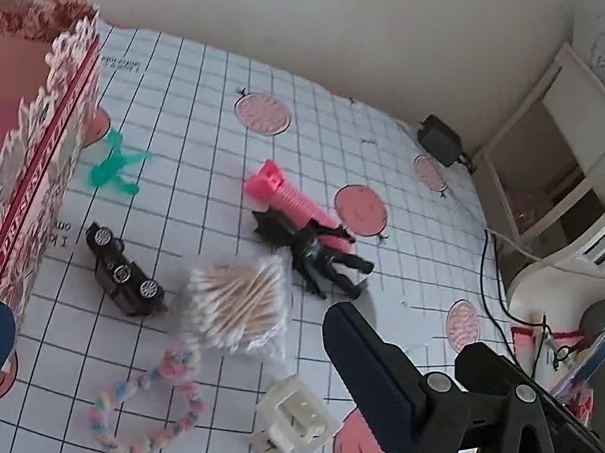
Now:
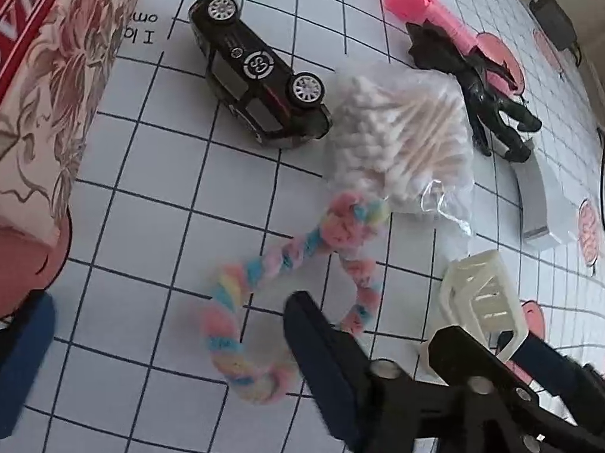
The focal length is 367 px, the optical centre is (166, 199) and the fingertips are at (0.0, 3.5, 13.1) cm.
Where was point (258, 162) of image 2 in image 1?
[128, 326]
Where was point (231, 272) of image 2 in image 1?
[106, 390]
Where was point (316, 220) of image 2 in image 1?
[158, 362]
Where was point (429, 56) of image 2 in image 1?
[272, 232]
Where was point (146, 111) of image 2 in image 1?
[60, 294]
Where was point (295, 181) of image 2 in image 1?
[151, 337]
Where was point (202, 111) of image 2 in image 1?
[94, 295]
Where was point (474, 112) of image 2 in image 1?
[307, 269]
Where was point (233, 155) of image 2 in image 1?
[112, 322]
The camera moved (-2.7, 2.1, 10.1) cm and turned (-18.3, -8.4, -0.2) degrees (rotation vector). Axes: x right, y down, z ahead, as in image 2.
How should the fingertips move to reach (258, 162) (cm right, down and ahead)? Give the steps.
Same point in image 1: (128, 326)
Lens distortion: too large to triangulate
Estimated depth: about 14.0 cm
Right of the camera = (x - centre x) * depth / focal length = (258 - 166) * 14.0 / 367 = 3.5 cm
Down from the camera = (y - centre y) * depth / focal length = (162 - 199) * 14.0 / 367 = -1.4 cm
From the fingertips = (right, down, depth) - fingertips = (3.5, -1.4, 14.0) - (0.0, 3.5, 13.1) = (3.5, -4.9, 0.9) cm
Would closing now pinch that exact spot? no
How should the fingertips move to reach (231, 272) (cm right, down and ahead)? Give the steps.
Same point in image 1: (106, 390)
Lens distortion: too large to triangulate
Estimated depth: about 12.7 cm
Right of the camera = (x - centre x) * depth / focal length = (231 - 166) * 12.7 / 367 = 2.2 cm
Down from the camera = (y - centre y) * depth / focal length = (272 - 199) * 12.7 / 367 = 2.5 cm
From the fingertips = (right, down, depth) - fingertips = (2.2, 2.5, 12.7) - (0.0, 3.5, 13.1) = (2.2, -1.0, -0.4) cm
Would closing now pinch that exact spot? maybe
